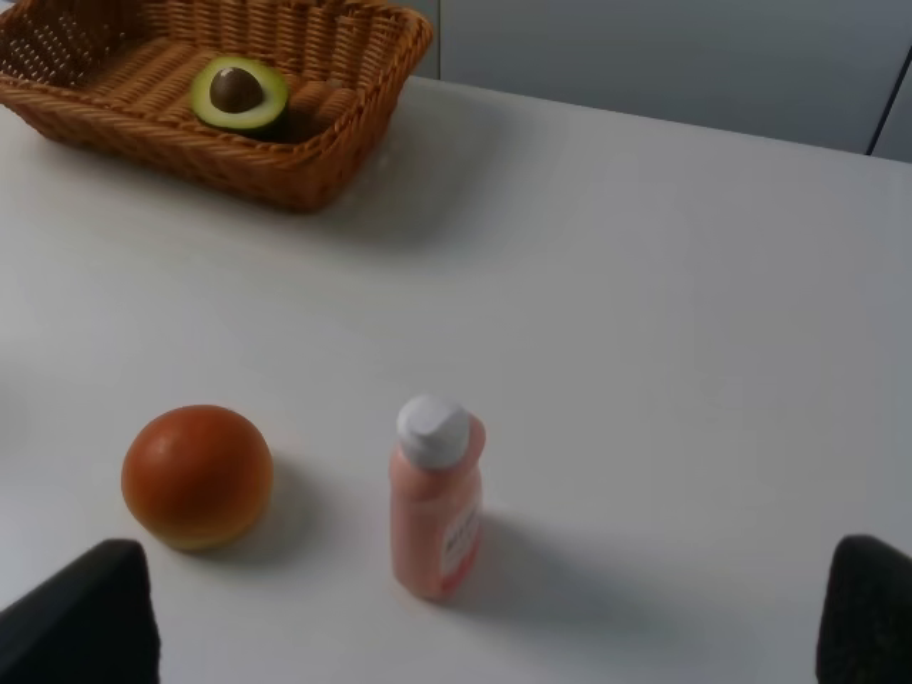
Q: Passing an item from the spot of the round orange-red fruit at (197, 475) to the spot of the white cap at (432, 431), which image direction does it move: left or right?
a: right
b: left
A: a
Q: If a laser dot intended for the white cap at (432, 431) fell on the round orange-red fruit at (197, 475), would the dot be off to the left or right of where it should be?
a: right
b: left
A: b
